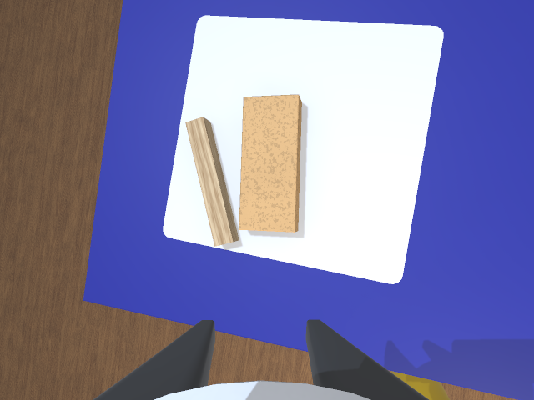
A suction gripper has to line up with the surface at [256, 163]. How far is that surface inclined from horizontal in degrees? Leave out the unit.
0
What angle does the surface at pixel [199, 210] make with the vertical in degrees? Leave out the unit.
90
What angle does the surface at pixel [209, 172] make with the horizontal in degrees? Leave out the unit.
0
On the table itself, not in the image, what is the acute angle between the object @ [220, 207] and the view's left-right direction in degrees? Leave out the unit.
76
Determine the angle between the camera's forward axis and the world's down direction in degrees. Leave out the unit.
13
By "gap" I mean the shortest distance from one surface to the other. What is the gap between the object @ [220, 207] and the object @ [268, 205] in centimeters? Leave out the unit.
1.2
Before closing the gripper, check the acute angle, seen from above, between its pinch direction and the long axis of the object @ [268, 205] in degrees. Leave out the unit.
88
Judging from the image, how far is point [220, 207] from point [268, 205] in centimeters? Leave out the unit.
5.6
